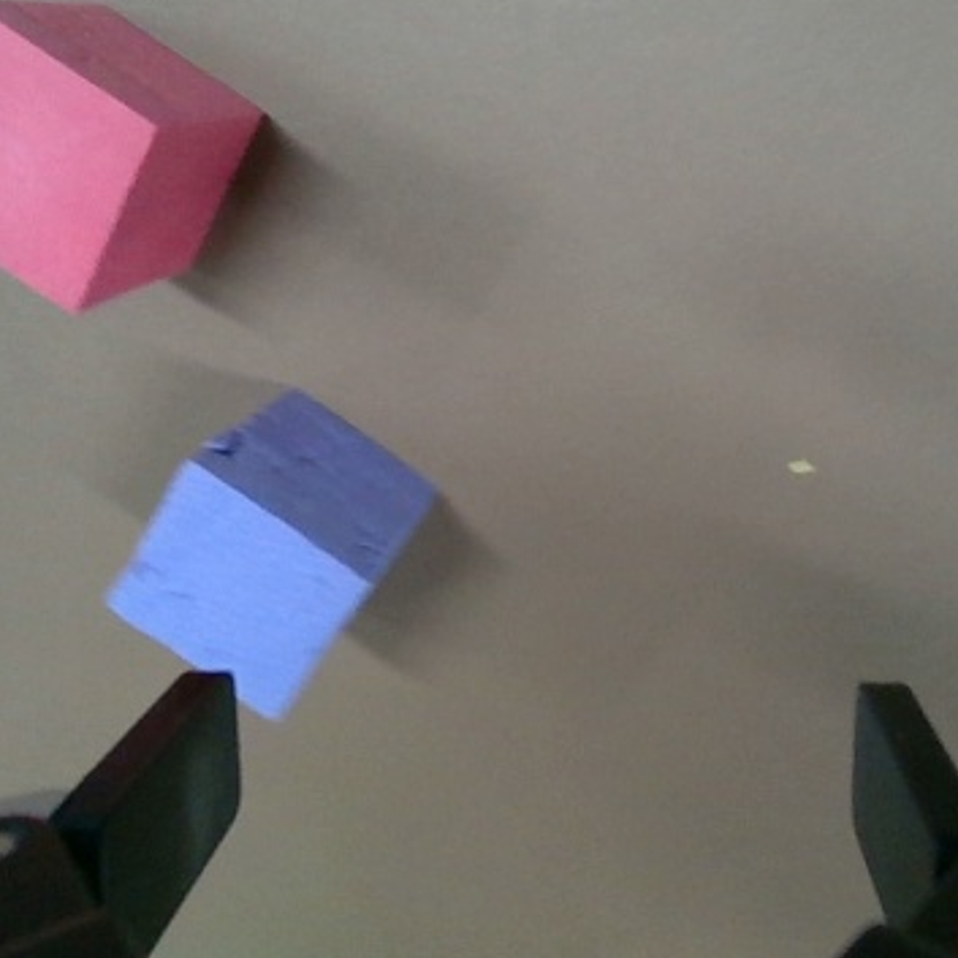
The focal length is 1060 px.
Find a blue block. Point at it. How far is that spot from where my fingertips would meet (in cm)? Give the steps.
Where the fingertips would meet: pixel (547, 737), depth ≈ 16.4 cm
Blue block: pixel (283, 525), depth ≈ 28.7 cm
Forward = object depth − fingertip depth = 28.7 − 16.4 = 12.3 cm
Right of the fingertips ≈ -8.0 cm
Down from the fingertips ≈ -1.2 cm
Total distance = √(forward² + right² + down²) = √(12.3² + (-8.0)² + (-1.2)²) = 14.7 cm
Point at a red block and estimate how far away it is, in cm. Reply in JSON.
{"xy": [77, 153], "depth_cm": 26.8}
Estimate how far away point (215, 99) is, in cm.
30.4
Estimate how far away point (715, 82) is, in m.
0.297
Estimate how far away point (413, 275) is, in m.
0.326
